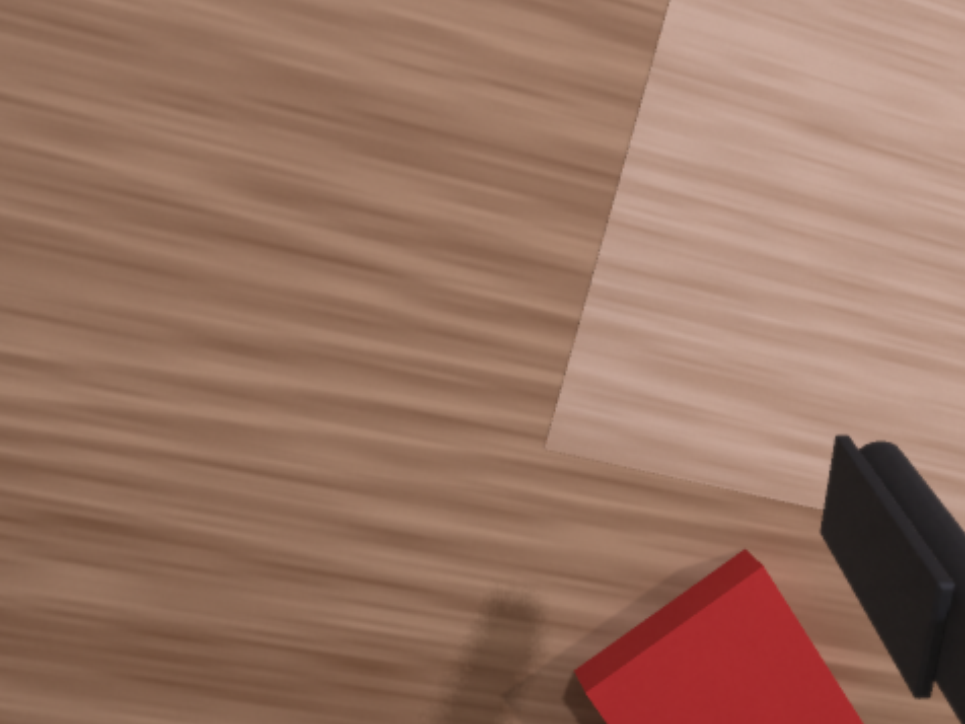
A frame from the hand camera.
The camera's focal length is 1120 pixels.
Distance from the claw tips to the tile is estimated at 5 inches.
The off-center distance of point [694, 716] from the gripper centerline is 2 inches to the right.
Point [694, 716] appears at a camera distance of 9 inches.
